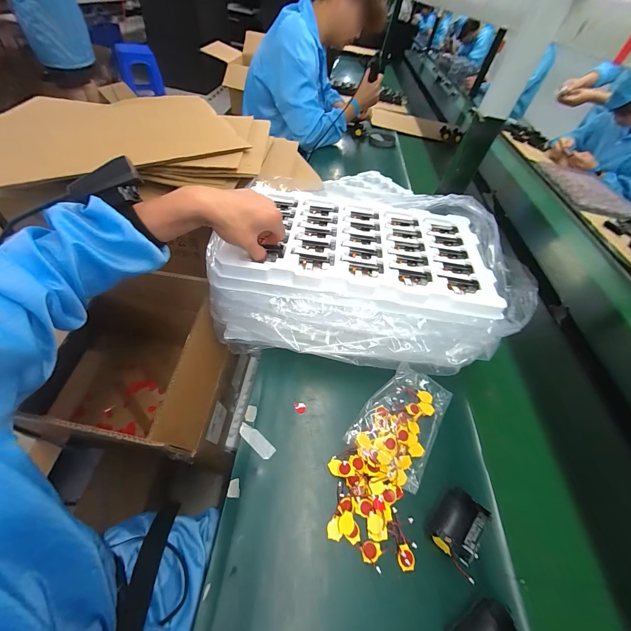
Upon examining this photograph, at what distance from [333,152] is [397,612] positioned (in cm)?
128.4

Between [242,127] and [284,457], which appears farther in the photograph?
[242,127]

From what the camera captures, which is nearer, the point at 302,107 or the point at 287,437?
the point at 287,437

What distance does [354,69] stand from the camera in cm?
205.3

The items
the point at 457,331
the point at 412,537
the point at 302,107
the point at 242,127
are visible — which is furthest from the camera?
the point at 302,107

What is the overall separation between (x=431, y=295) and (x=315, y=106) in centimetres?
95.0

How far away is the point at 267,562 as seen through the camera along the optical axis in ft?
1.085

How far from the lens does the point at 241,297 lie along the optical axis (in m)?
0.432

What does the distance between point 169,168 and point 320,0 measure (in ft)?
3.184

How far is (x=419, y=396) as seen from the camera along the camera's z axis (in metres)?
0.481

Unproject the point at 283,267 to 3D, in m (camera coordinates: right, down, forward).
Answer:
(-0.046, -0.069, 0.414)

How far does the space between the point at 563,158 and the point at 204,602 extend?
1.980m

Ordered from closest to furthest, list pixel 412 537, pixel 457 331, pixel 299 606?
pixel 299 606
pixel 412 537
pixel 457 331

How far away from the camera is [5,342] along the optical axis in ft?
0.801

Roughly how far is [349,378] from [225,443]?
444mm

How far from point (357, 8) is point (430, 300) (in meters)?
1.142

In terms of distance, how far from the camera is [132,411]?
73.7 centimetres

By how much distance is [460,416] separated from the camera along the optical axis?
1.488ft

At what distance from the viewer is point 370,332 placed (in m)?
0.441

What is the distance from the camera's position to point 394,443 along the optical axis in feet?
1.361

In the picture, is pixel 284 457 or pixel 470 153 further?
pixel 470 153

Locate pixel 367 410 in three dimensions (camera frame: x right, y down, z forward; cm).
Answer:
(8.2, 14.8, 44.7)

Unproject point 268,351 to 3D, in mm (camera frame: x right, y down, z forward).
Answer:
(-83, 63, 502)
